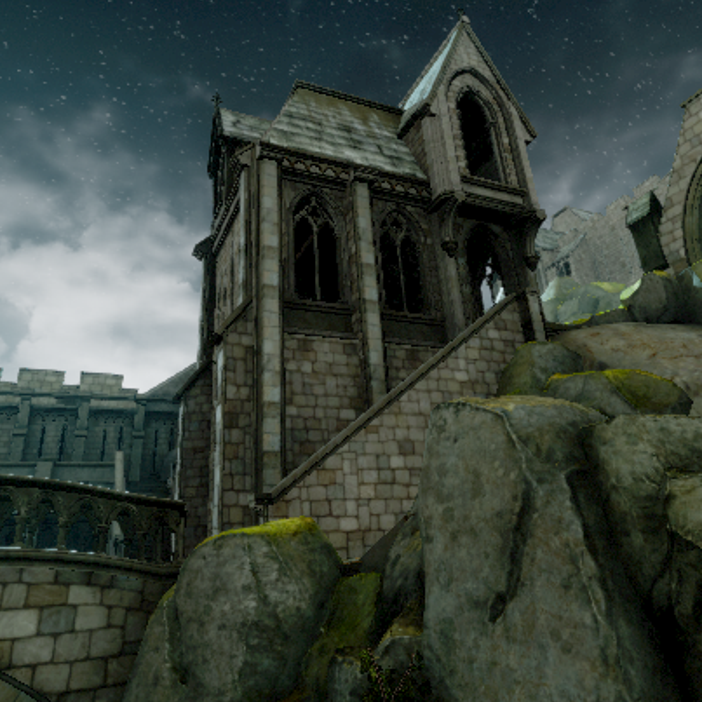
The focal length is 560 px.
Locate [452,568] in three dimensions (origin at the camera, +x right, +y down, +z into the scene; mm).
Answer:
(1245, 2651, 7217)

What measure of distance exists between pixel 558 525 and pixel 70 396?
2965 centimetres

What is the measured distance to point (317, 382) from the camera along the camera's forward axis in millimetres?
16187

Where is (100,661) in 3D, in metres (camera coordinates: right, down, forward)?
(-4.19, 5.09, 9.70)

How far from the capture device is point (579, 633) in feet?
19.1

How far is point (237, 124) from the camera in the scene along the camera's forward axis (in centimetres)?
2379

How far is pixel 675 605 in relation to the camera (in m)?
5.64

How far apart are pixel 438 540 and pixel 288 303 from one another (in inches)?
416

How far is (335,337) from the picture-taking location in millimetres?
16876

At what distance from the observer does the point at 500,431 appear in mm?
7134

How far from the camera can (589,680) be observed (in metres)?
5.65

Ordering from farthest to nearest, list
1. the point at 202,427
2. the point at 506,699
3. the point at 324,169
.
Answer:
the point at 202,427 → the point at 324,169 → the point at 506,699

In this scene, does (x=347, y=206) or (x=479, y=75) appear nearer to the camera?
(x=347, y=206)

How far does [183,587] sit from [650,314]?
14802 mm

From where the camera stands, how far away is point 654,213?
2228 cm

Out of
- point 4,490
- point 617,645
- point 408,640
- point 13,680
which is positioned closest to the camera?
point 617,645

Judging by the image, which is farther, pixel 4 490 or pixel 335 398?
pixel 335 398

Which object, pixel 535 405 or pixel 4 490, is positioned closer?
pixel 535 405

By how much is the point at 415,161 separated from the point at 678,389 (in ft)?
44.1

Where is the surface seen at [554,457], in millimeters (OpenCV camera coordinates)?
(2425, 1223, 6845)

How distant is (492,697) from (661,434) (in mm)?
3339

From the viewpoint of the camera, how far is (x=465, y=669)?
21.9ft

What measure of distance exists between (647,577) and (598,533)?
1.85 feet
